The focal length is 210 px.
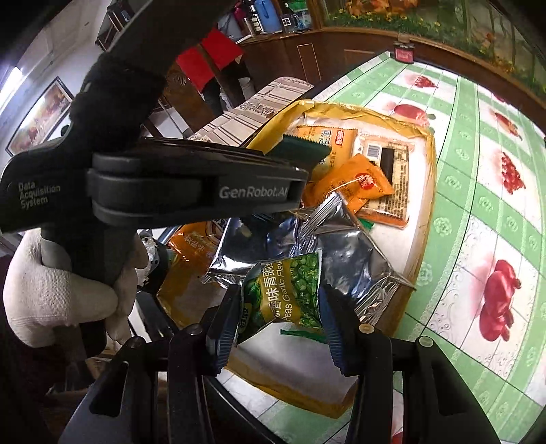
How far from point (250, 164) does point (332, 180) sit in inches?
4.90

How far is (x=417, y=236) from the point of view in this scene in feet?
0.51

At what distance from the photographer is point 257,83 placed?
1367mm

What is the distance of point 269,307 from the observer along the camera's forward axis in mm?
108

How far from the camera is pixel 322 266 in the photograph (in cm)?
13.6

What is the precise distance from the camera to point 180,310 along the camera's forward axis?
0.17 m

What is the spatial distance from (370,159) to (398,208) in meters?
0.07

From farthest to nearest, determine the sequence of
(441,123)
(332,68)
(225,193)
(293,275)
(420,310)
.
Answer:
(332,68) > (441,123) > (420,310) > (293,275) > (225,193)

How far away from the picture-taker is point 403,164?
184 millimetres

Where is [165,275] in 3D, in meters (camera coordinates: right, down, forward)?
(-0.109, 0.039, 0.180)

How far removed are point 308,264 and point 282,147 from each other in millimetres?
113

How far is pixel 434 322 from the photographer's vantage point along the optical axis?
0.13m

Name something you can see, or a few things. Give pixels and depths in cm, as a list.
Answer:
- box [428,212]: 14.2 cm
- green garlic-pea packet [286,290]: 11.5 cm

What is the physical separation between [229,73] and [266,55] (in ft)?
1.14

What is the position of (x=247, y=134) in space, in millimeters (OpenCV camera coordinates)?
(-104, -334, 638)

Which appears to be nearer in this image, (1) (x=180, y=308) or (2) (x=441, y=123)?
(1) (x=180, y=308)

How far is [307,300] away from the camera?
4.50 inches

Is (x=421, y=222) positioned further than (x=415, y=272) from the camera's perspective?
Yes
